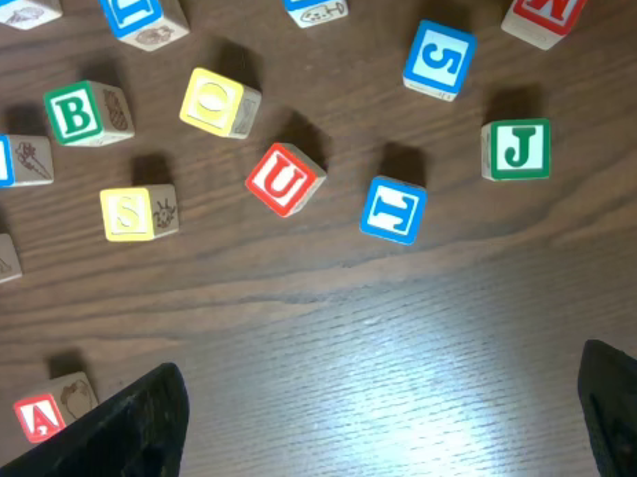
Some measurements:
Prompt: whats the distance to the animal-picture cube near (87, 106) from the gripper fingers
Response: 10 in

Prompt: Current distance from fingertips to the blue-faced cube near (395, 197)?
Response: 6 in

